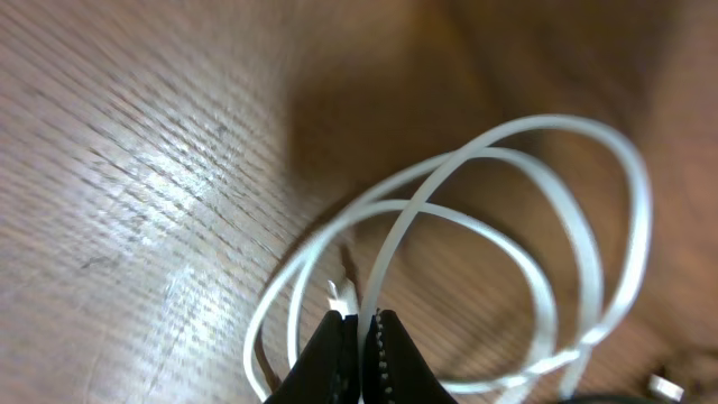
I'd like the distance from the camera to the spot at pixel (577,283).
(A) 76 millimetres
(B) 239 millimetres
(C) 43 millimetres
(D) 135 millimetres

(D) 135 millimetres

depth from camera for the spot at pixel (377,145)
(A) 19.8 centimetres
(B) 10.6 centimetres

(B) 10.6 centimetres

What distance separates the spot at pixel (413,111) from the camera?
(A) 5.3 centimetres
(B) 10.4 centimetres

(B) 10.4 centimetres

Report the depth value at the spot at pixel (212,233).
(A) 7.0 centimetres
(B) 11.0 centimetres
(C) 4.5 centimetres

(B) 11.0 centimetres

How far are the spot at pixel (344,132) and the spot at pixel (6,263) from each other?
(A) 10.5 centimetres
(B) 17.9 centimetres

(A) 10.5 centimetres

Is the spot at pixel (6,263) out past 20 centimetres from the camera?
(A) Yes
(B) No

(B) No

